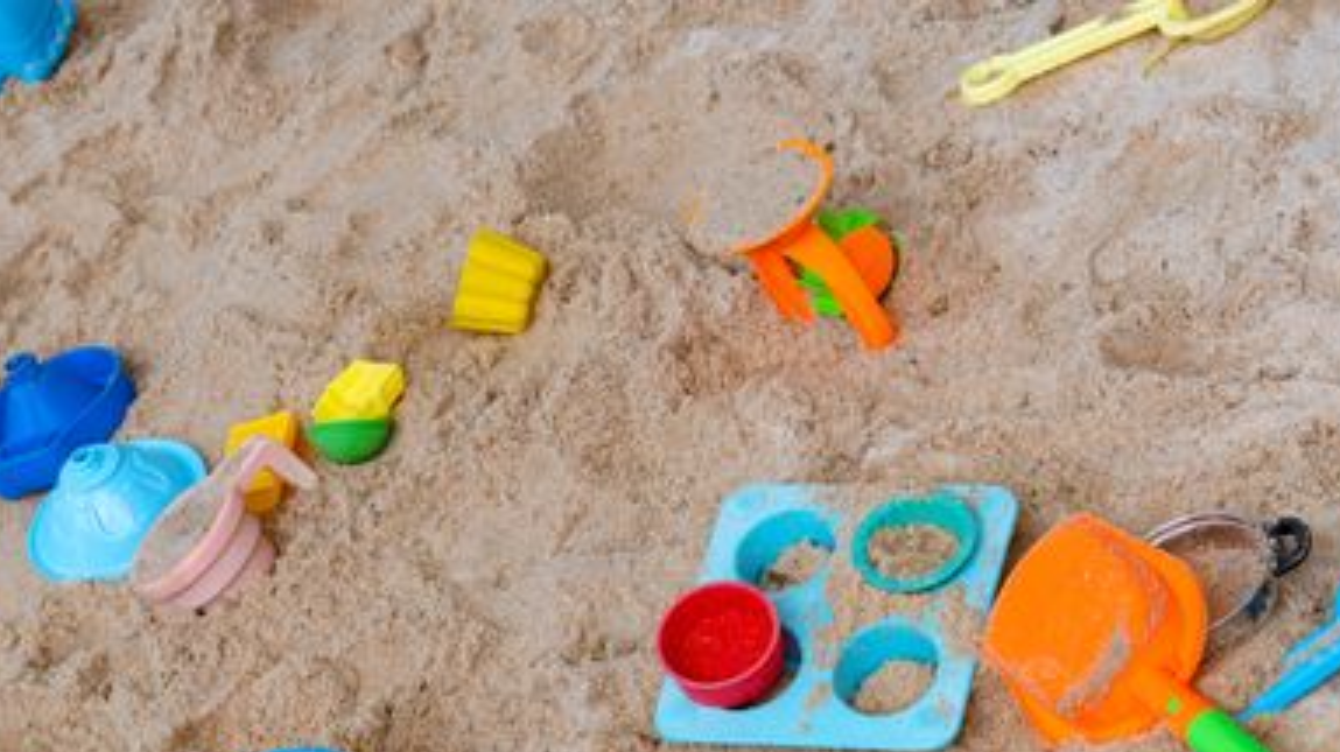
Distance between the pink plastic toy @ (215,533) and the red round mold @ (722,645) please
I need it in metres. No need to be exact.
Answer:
0.3
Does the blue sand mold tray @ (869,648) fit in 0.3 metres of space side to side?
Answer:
yes
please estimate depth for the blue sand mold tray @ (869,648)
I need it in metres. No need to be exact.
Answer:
1.6
